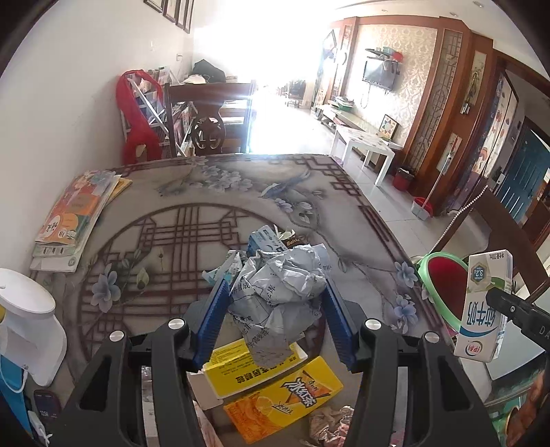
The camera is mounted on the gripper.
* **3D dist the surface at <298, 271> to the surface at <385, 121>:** 3.18m.
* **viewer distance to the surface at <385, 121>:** 2.40m.
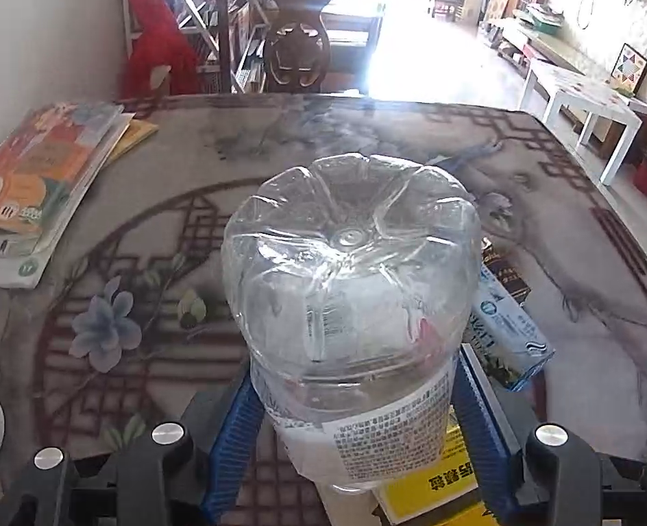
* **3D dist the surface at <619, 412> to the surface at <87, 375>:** 0.44m.
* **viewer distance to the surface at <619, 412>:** 0.28m.
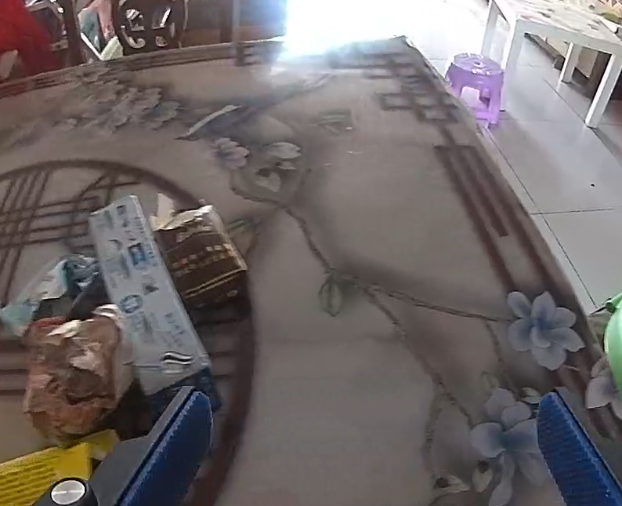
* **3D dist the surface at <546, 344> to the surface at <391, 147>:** 0.24m.
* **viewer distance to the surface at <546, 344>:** 0.29m.
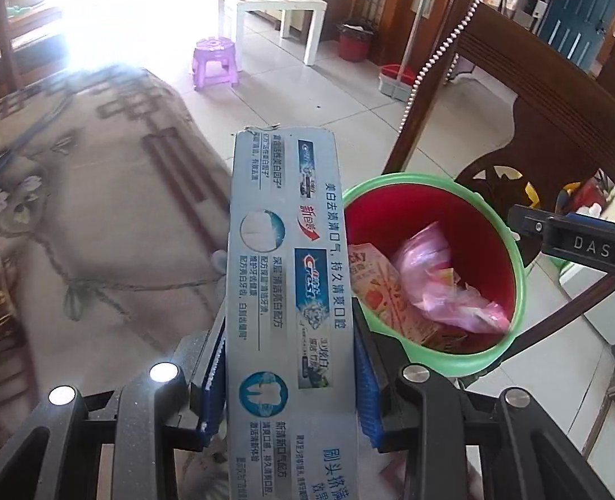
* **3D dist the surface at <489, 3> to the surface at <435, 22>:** 0.69m.
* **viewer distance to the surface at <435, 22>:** 1.65m.
